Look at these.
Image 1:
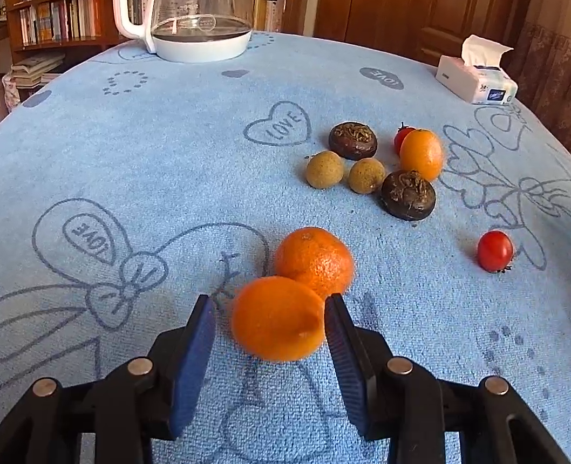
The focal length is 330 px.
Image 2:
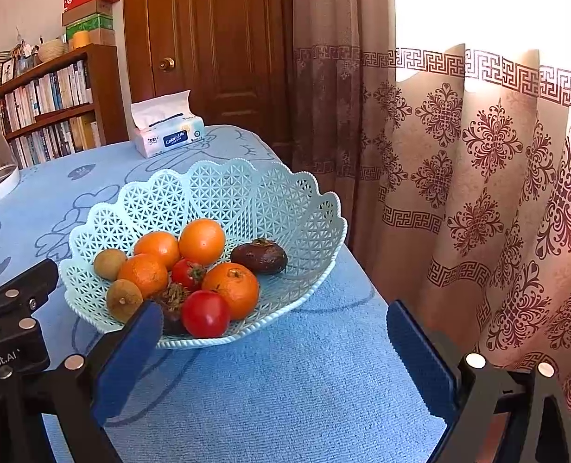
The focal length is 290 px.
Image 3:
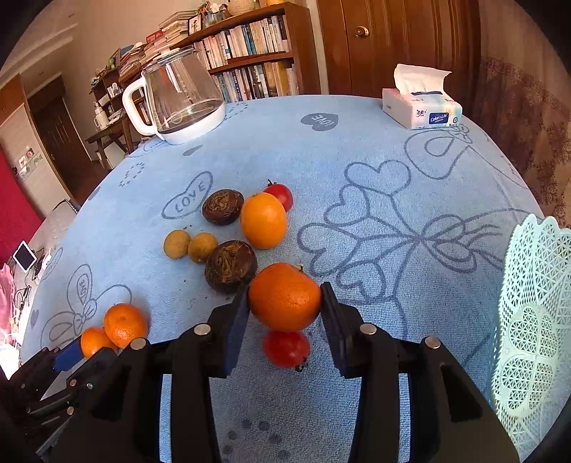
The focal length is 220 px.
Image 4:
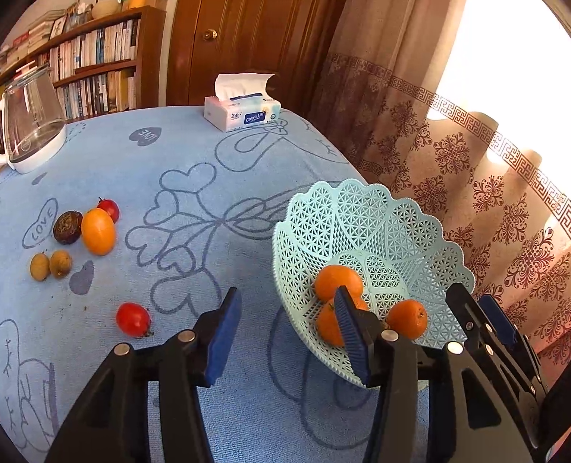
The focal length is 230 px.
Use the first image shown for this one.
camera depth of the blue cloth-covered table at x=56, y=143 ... 22.8 cm
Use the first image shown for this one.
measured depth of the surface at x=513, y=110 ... 45.2 cm
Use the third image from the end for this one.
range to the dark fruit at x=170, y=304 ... 16.1 cm
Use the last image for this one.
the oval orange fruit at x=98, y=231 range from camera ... 15.7 cm
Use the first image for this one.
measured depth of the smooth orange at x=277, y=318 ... 12.0 cm
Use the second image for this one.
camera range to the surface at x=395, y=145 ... 62.3 cm
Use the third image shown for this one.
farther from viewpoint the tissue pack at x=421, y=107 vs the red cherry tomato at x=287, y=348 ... The tissue pack
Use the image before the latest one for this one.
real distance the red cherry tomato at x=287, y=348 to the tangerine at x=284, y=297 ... 3.5 cm
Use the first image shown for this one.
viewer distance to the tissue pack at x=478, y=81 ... 39.9 cm
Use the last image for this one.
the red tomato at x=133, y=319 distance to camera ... 12.9 cm
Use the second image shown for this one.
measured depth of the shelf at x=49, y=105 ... 88.6 cm
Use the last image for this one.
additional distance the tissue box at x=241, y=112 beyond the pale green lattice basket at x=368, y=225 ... 10.8 cm
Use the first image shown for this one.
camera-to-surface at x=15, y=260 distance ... 14.7 cm
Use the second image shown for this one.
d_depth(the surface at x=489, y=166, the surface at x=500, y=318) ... 9.4 cm
